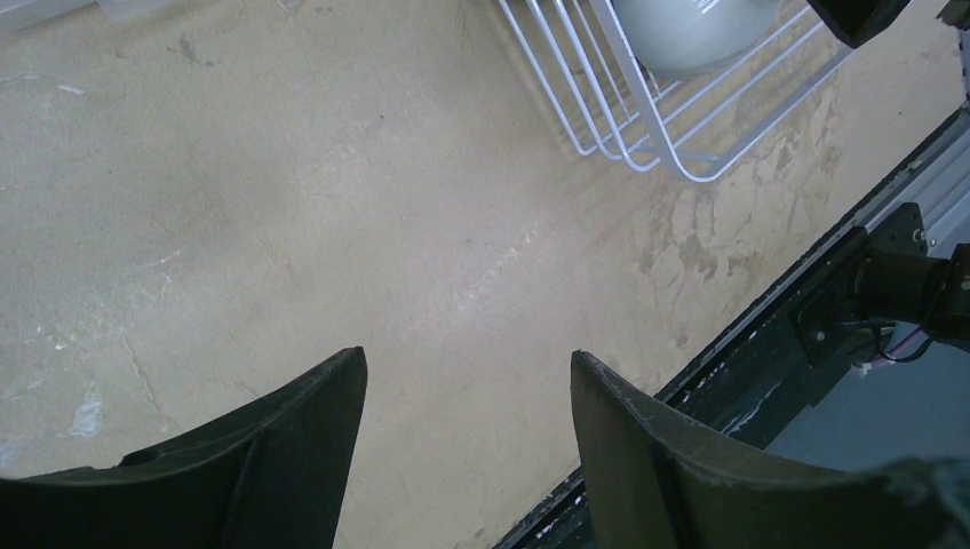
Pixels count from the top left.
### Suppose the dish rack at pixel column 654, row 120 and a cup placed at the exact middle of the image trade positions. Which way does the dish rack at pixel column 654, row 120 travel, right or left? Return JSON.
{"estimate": "left"}

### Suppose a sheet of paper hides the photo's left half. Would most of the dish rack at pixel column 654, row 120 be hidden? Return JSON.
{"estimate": "no"}

